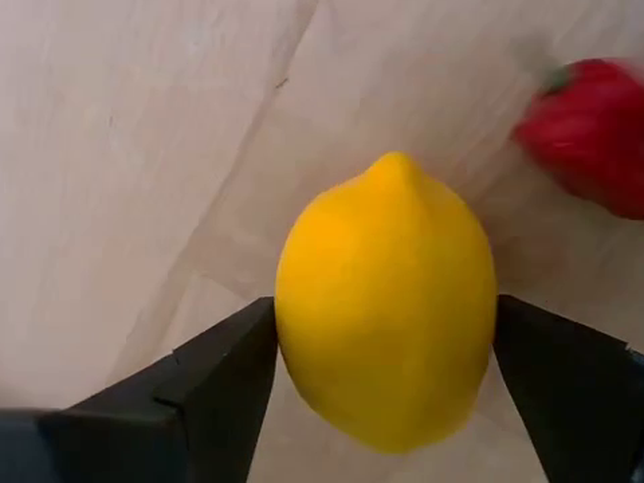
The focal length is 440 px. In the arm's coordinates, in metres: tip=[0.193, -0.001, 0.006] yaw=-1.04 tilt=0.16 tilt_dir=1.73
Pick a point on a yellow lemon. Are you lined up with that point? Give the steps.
Yellow lemon: at (387, 302)
Going straight down, the gripper lands at: (382, 322)
Offset right in the image ~ 0.002 m
Offset up in the image ~ 0.015 m
Image right, in the arm's axes = (cos(yaw), sin(yaw)) = (cos(-1.04), sin(-1.04)) = (0.506, -0.862)
Image up, in the arm's axes = (-sin(yaw), cos(yaw)) = (0.862, 0.506)
Move = offset right * image right + offset up * image up = 0.002 * (0.506, -0.862) + 0.015 * (0.862, 0.506) = (0.014, 0.006) m
New position = tip + move = (0.193, -0.001) + (0.014, 0.006) = (0.207, 0.005) m
Distance to move = sqrt(0.014**2 + 0.006**2) = 0.015 m
Lined up (within 0.02 m)? 0.015 < 0.02, so yes
